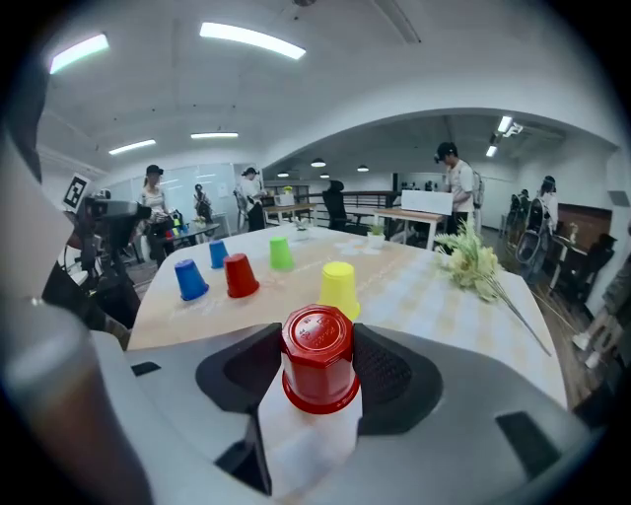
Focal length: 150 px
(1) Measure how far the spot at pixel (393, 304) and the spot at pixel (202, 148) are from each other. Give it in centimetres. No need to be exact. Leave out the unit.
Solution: 584
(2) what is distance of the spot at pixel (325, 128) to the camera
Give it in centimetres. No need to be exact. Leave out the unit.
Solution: 252
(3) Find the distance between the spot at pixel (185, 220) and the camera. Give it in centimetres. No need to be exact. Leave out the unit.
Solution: 364
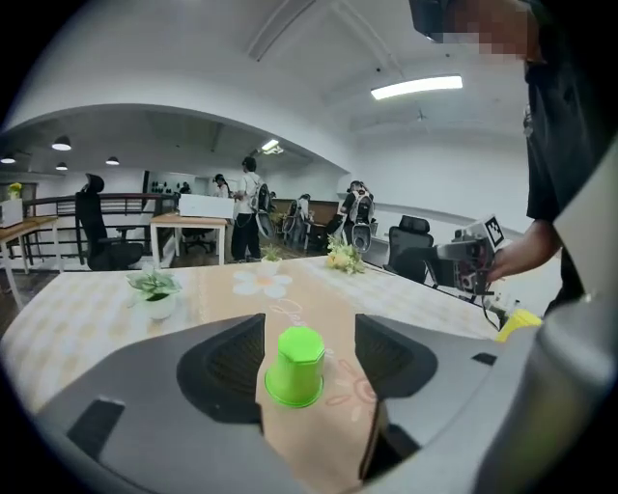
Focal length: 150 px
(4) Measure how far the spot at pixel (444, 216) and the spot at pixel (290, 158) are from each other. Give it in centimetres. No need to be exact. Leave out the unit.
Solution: 490
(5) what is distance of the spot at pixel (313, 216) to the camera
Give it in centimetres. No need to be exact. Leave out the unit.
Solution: 444
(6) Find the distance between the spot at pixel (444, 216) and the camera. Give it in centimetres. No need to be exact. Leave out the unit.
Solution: 214
